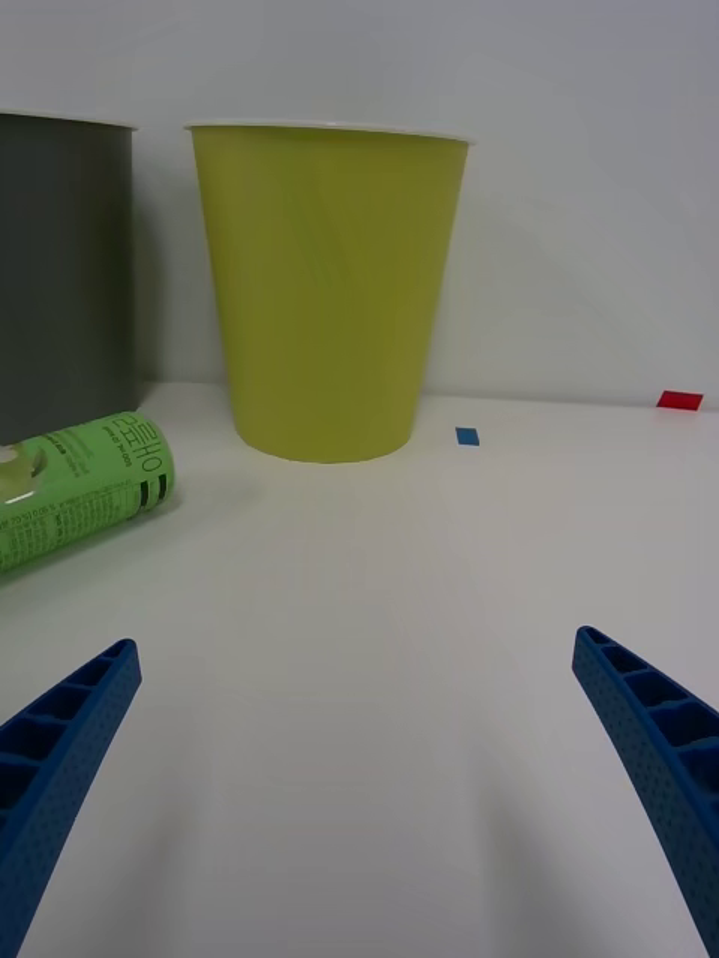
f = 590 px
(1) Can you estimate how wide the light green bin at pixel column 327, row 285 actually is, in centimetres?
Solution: 16.6 centimetres wide.
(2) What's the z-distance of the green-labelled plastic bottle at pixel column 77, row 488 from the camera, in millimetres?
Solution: About 319 millimetres from the camera.
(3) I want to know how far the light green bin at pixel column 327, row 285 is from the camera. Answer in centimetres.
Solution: I'd say 38.9 centimetres.
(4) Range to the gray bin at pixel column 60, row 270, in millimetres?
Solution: It's about 414 millimetres away.
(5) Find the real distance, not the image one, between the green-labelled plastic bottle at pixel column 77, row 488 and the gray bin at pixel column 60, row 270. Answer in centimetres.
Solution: Approximately 19.0 centimetres.
